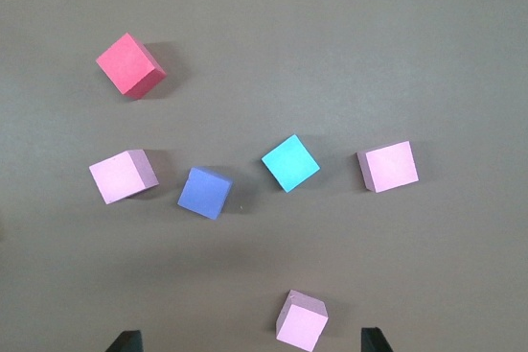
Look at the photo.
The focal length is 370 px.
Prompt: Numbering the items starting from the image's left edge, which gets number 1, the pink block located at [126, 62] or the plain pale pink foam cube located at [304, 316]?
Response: the pink block

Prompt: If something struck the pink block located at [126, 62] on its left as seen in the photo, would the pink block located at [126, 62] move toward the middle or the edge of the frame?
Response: the middle

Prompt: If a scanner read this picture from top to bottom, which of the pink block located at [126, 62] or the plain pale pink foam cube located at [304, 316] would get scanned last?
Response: the plain pale pink foam cube

